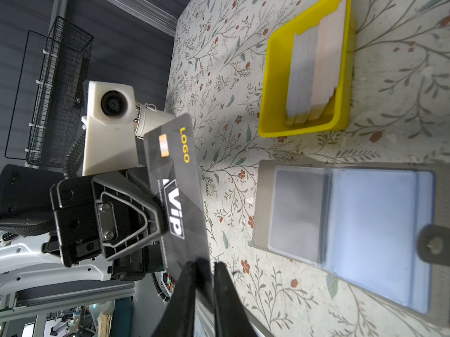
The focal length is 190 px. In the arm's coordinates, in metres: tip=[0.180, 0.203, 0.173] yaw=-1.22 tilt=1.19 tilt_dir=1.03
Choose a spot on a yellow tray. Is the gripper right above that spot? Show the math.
Yellow tray: pixel (275, 86)
Spot straight below the gripper: (349, 253)
Offset right in the picture: about -0.032 m
Offset up in the picture: about 0.191 m
Picture right, in the arm's axes = (cos(yaw), sin(yaw)) = (cos(-1.22), sin(-1.22)) = (0.344, -0.939)
Picture up, in the arm's axes = (-sin(yaw), cos(yaw)) = (0.939, 0.344)
Move = offset right * picture right + offset up * picture up = -0.032 * (0.344, -0.939) + 0.191 * (0.939, 0.344) = (0.168, 0.096) m
New position = tip + move = (0.180, 0.203) + (0.168, 0.096) = (0.348, 0.299) m
Distance to move = sqrt(0.168^2 + 0.096^2) = 0.193 m
Lined up (within 0.02 m)? 0.193 >= 0.02, so no
